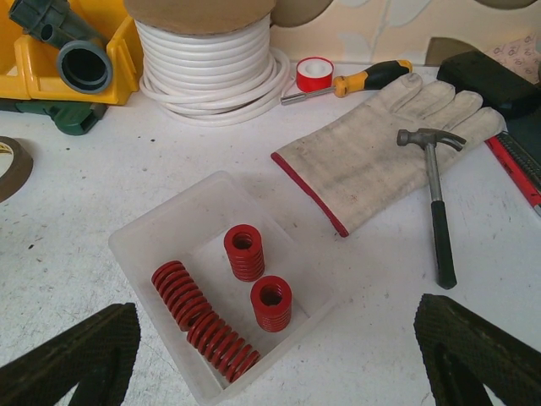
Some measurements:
Euclidean distance to the large spring from fingertips: 18.4 centimeters
axial distance tip to the glove: 27.3 centimeters
the glove L/R: right
